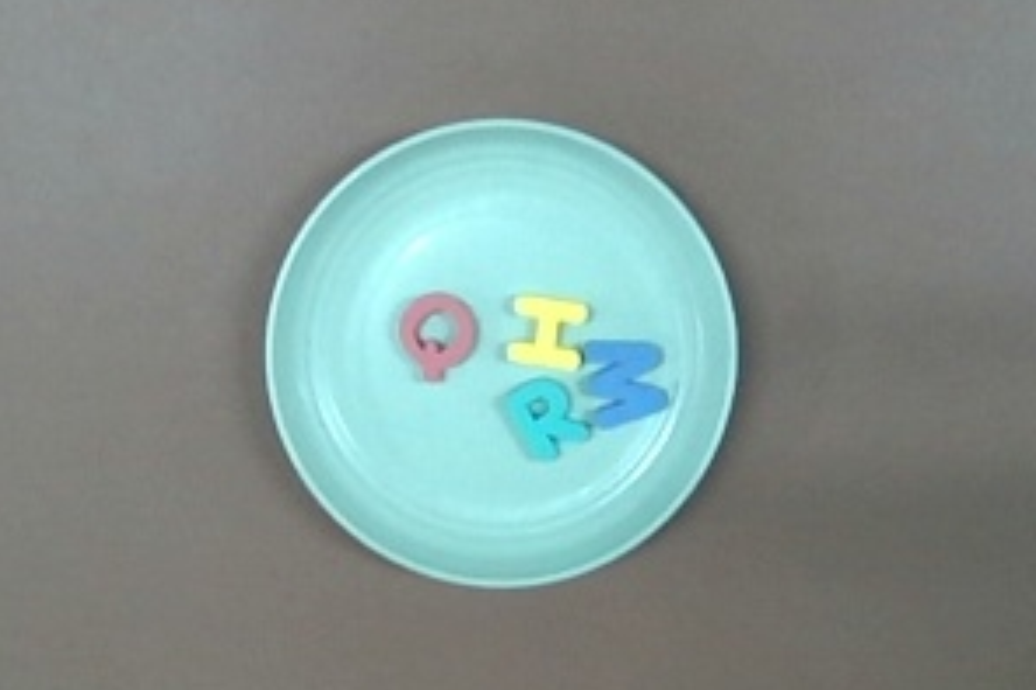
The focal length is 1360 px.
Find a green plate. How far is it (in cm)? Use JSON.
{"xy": [376, 436], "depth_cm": 60.0}
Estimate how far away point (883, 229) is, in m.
0.592
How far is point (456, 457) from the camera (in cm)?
60.0
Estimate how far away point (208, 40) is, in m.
0.589
